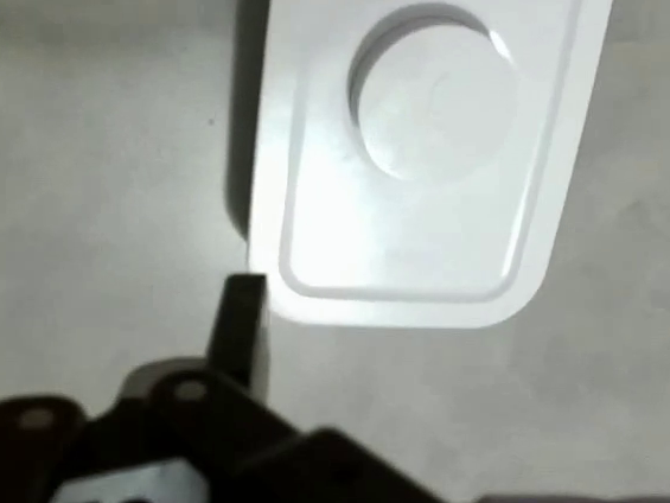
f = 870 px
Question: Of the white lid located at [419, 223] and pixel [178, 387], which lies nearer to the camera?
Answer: pixel [178, 387]

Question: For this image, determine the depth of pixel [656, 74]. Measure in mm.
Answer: 316 mm

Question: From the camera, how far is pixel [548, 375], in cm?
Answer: 37 cm

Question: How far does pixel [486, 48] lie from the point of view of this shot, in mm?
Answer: 261 mm

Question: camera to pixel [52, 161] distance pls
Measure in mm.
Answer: 293 mm

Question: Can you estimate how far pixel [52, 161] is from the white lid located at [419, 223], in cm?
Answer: 12 cm

